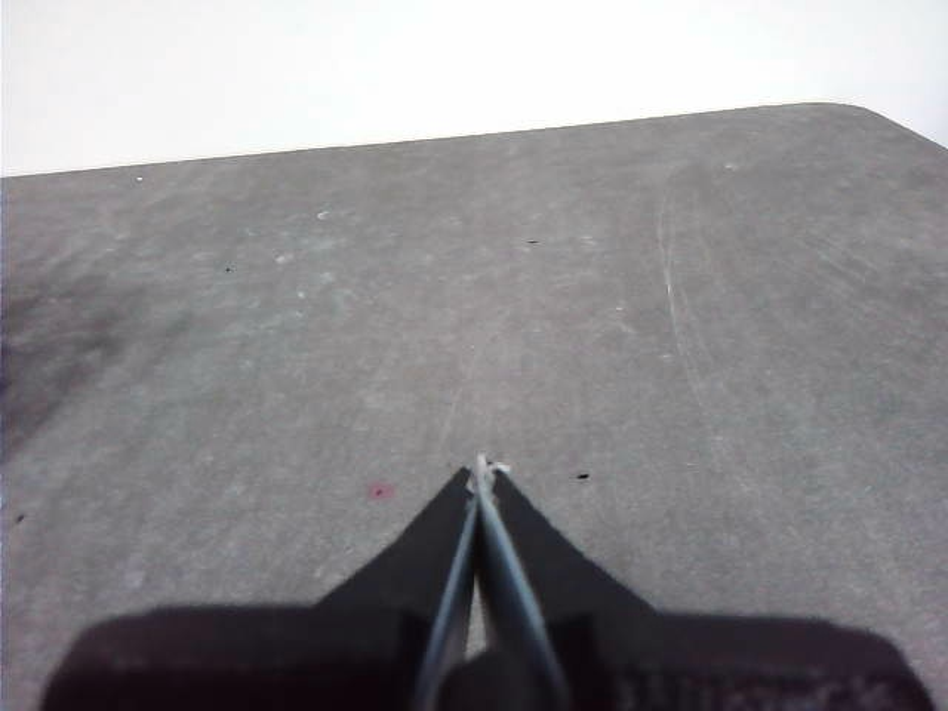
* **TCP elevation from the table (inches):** 4.7
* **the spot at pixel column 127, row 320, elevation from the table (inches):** 0.0
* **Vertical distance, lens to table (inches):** 8.4
